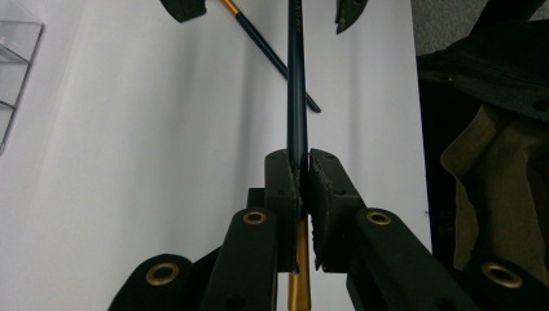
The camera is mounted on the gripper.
point <531, 226> camera distance (centimeters) = 24.1
distant one of point <514, 18>, point <235, 136> = point <514, 18>
excess range of point <27, 26> relative to point <211, 226> (centimeters) = 4.7
camera range to point <481, 31> (centimeters) = 36.1
point <285, 91> range from camera (centimeters) = 22.0
distance from point <531, 226> to point <514, 18> (centimeters) = 26.1
direct distance point <27, 26>–point <481, 31> (centimeters) = 50.0
